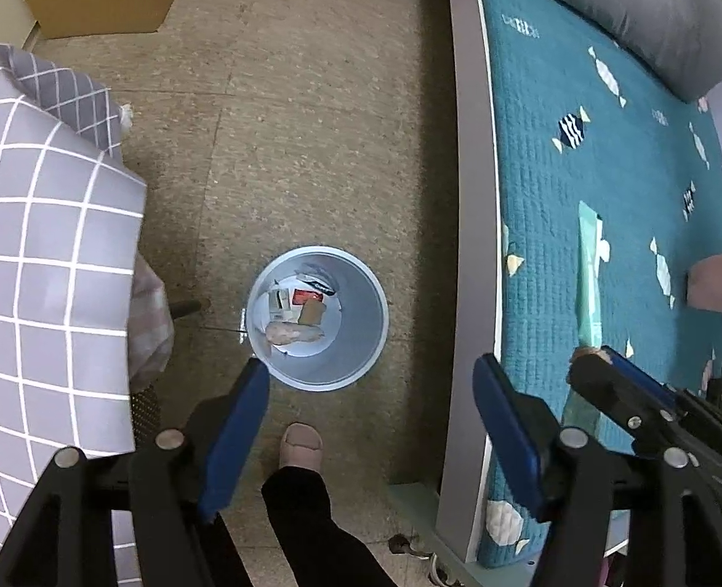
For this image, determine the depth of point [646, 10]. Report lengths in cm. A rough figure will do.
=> 54cm
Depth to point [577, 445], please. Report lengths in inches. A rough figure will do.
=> 3in
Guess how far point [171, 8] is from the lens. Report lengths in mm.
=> 795mm
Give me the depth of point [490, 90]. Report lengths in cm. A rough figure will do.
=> 60cm
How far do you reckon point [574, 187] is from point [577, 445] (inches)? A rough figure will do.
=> 27in
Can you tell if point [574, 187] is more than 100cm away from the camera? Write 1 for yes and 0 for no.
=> 0
